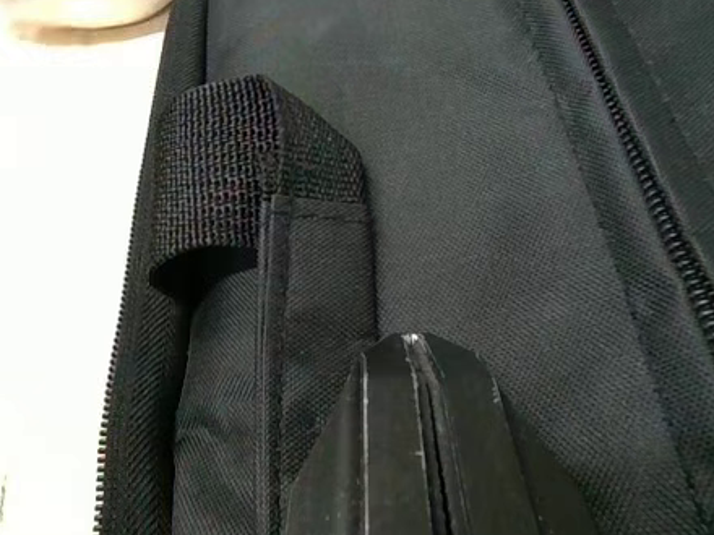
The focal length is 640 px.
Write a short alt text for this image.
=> A dark gripper reaches over a black fabric bag with zippers and a webbing loop.
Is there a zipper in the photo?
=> Yes, there is.
Of pixel 377,109 and pixel 154,417, which is a longer way from the camera?
=> pixel 377,109
Give an estimate of the distance between the strap handle near 253,179 and pixel 584,326. (in centimeters)
=> 6.0
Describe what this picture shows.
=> It shows a close view of a black fabric bag or case on a white surface, with a woven strap loop near its zippered edge and the dark tip of a gripper at the bottom.
Along the viewing direction, how far away is pixel 617,461, in centimeters?
=> 8.0
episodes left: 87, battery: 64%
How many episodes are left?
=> There are 87 episodes left.
Which is the far one, pixel 584,326 or pixel 218,158?
=> pixel 218,158
